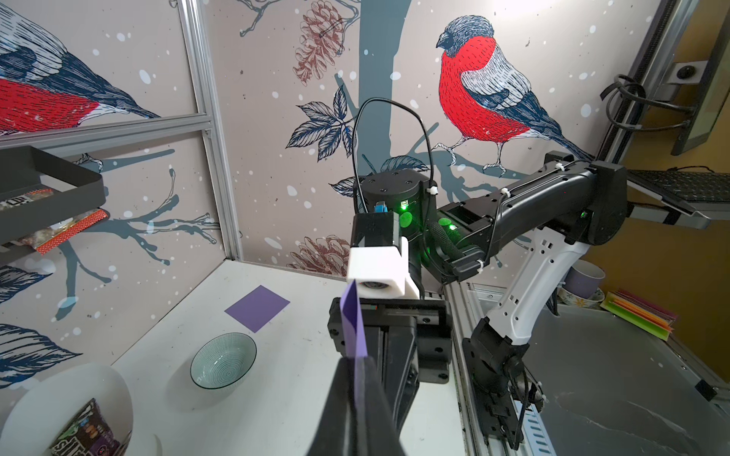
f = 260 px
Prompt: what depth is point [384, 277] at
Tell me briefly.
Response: 0.154 meters, roughly.

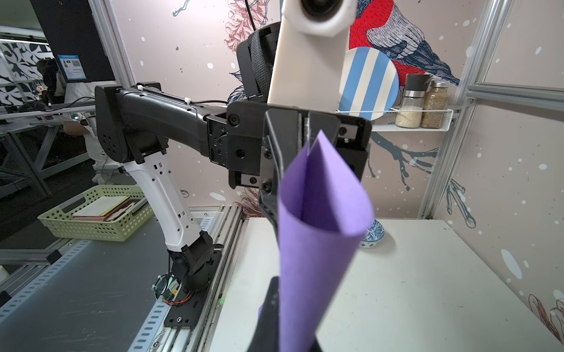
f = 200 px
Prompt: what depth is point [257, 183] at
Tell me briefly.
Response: 0.161 meters, roughly.

